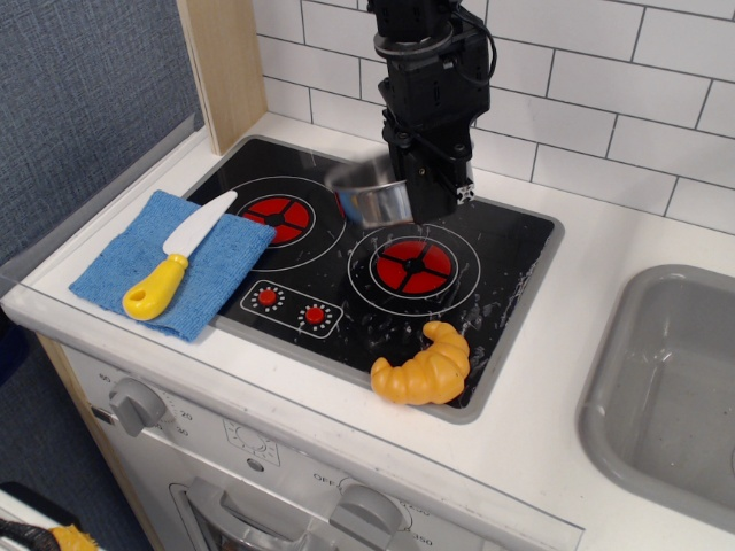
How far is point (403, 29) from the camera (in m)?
0.34
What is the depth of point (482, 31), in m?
0.35
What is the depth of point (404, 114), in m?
0.37
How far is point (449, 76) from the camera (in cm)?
35.7
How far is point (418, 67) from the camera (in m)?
0.35
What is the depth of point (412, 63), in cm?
34.5
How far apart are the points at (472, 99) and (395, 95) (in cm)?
4.1
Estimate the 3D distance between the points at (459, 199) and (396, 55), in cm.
7.8
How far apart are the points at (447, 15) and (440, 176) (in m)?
0.08
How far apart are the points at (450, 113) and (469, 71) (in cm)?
2.3
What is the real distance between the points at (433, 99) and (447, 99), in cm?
0.8
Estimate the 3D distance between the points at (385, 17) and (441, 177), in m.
0.09
